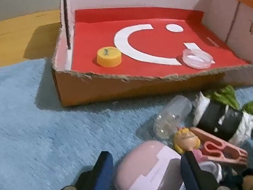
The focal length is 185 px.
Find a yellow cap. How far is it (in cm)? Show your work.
Position in the image: (109, 56)
Edges: (96, 57), (121, 57)
Apparent size = 121 - 96 = 25 px
Real size ≈ 3.0 cm
Distance from the camera = focal length · real size / apparent size = 185 · 3.0 / 25 = 22.2 cm
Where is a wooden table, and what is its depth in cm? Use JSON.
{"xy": [4, 32], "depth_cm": 28.5}
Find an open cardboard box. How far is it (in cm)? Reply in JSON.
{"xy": [133, 86], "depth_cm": 16.1}
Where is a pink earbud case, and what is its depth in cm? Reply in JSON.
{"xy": [148, 181], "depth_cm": 9.7}
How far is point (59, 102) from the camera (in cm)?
17.4
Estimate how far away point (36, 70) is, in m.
0.20
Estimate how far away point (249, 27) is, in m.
0.25
